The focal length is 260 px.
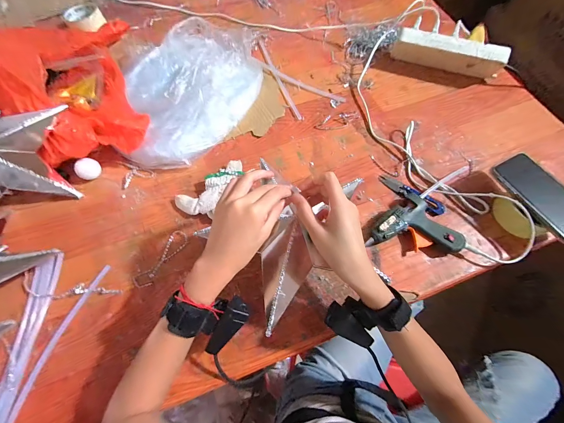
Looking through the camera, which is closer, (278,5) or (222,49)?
(222,49)

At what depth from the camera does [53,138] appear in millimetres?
459

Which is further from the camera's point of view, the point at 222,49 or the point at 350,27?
the point at 350,27

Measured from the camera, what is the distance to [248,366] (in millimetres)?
364

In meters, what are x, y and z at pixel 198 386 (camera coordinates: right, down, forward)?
(-0.116, 0.243, 0.357)

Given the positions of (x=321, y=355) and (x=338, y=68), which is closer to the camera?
(x=321, y=355)

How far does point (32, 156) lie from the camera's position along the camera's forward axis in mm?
441

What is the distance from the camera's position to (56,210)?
0.469m

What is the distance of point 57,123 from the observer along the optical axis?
1.503 feet

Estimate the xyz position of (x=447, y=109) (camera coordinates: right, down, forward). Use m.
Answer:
(0.367, -0.227, 0.571)

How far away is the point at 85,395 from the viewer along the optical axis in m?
0.355

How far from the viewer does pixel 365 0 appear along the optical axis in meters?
0.766

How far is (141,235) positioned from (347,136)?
1.423ft

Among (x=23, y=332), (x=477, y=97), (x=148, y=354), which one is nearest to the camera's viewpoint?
(x=148, y=354)

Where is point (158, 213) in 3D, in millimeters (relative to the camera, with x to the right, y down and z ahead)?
(-222, 4, 463)

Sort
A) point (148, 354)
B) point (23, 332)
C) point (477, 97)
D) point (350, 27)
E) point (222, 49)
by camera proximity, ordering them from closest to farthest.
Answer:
point (148, 354), point (23, 332), point (222, 49), point (477, 97), point (350, 27)

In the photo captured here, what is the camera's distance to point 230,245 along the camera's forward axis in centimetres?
27.9

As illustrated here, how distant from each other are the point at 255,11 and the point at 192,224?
64.6 cm

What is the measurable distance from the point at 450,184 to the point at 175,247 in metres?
0.525

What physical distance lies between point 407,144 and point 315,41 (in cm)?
37.0

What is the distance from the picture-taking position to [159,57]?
22.90 inches

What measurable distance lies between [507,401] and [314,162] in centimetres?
58.4

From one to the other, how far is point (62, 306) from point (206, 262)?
0.295m
